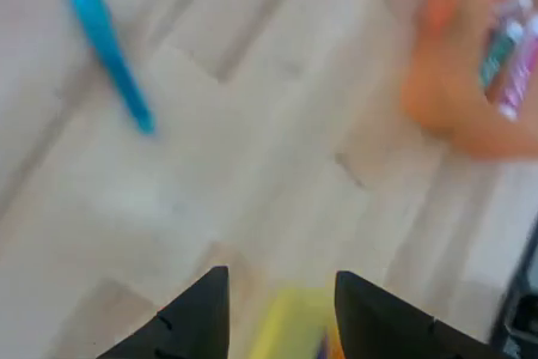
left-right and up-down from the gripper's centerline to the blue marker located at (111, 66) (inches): left by 3.3, up by 2.4
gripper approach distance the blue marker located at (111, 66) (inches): 4.7
